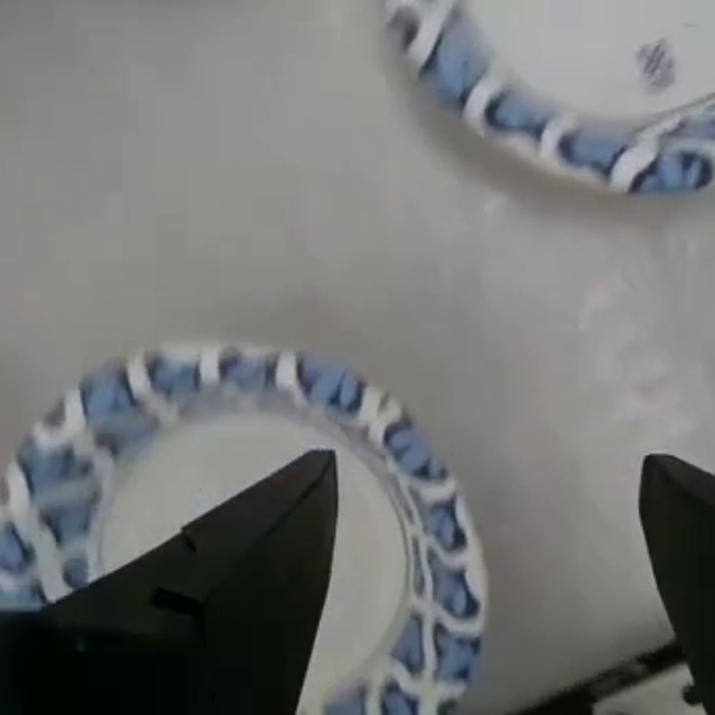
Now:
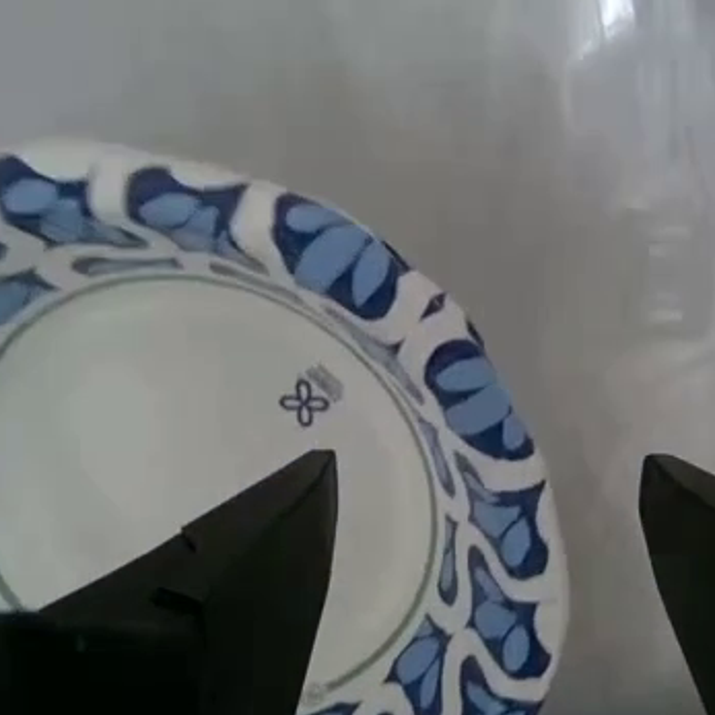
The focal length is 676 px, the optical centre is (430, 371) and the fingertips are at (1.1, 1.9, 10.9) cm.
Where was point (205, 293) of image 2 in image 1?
[250, 420]
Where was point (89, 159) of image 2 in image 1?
[198, 347]
